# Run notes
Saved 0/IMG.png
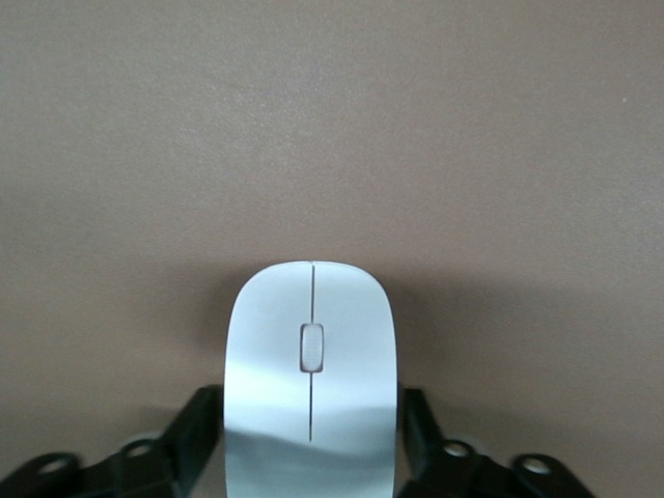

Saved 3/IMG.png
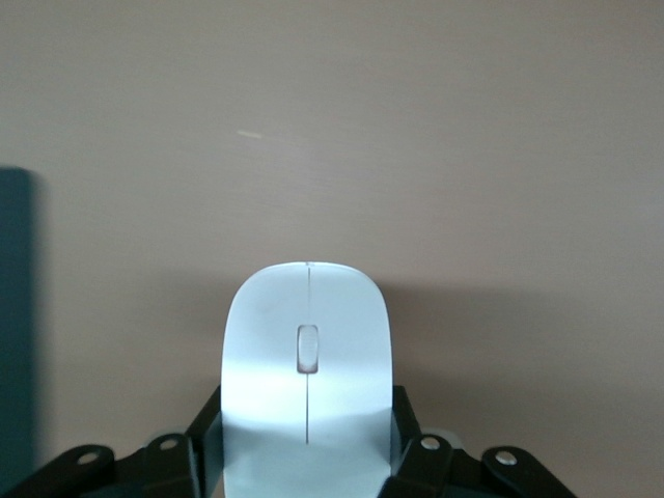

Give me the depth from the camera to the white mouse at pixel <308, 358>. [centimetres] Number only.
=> 13.7
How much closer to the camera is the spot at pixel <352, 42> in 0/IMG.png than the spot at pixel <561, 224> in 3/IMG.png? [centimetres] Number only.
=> 7.6
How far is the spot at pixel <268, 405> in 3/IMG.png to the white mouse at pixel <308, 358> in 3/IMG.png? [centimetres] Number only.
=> 2.1
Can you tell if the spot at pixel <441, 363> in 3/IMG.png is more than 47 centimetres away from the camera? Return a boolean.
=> false
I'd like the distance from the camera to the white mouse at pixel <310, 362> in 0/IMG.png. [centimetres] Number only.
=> 13.5
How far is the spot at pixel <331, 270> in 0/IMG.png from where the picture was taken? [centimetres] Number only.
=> 14.3
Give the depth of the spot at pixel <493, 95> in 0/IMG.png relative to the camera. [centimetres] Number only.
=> 14.5
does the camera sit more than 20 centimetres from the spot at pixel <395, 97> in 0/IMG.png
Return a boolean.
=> false
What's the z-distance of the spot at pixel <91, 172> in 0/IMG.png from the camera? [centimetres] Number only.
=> 14.3
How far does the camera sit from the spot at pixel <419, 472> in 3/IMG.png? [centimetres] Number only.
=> 10.0
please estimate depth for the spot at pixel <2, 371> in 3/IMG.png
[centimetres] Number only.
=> 21.9
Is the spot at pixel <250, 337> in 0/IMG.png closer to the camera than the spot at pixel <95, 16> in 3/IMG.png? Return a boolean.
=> true
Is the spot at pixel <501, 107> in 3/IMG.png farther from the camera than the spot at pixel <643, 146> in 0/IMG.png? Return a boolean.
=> true
